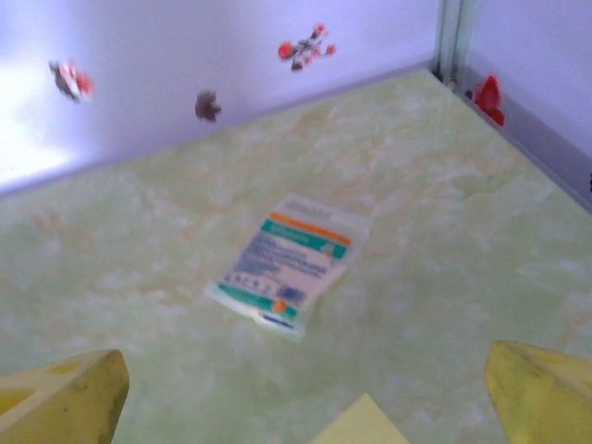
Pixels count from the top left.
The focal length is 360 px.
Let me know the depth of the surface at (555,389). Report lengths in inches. 2.7 in from the camera.
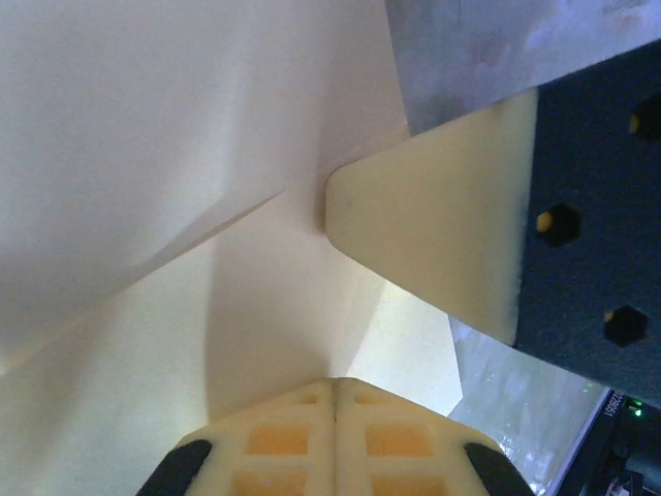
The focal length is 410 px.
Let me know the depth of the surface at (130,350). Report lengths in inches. 2.5 in from the camera.
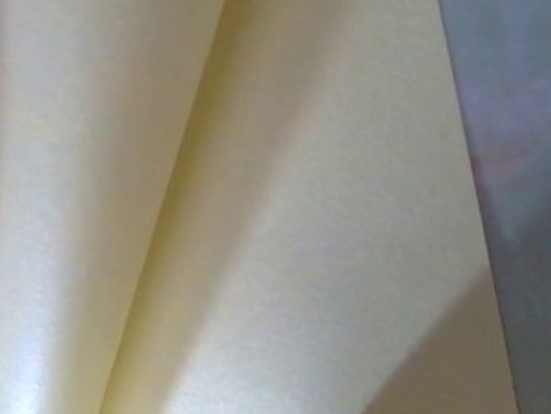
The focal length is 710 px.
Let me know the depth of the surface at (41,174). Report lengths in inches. 3.8 in from the camera.
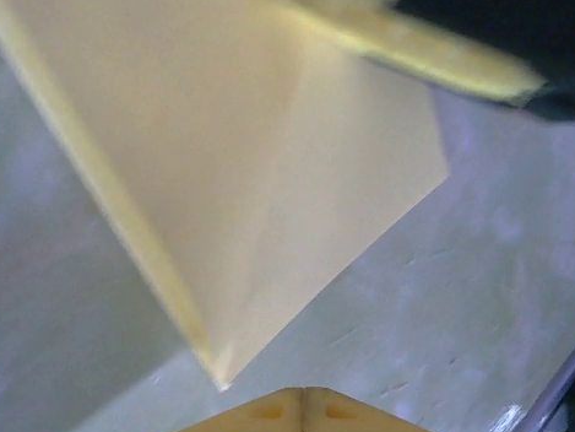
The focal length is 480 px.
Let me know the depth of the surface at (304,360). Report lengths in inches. 5.2 in from the camera.
